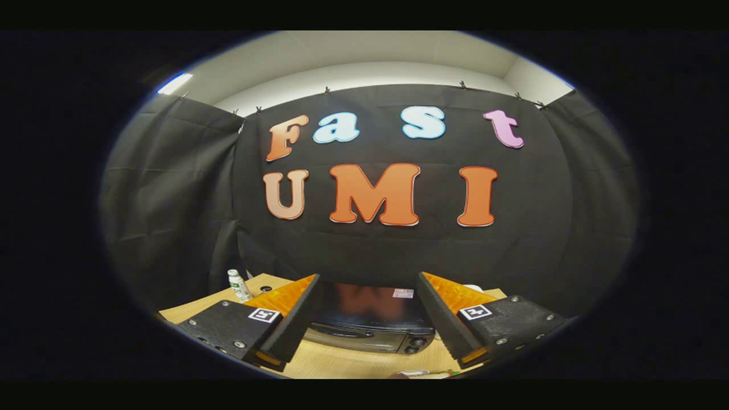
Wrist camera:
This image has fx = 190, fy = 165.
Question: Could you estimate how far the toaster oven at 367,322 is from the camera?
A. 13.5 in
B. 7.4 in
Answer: A

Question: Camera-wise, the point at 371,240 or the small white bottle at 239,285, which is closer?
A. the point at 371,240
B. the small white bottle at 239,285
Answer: B

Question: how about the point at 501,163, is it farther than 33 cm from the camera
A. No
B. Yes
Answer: B

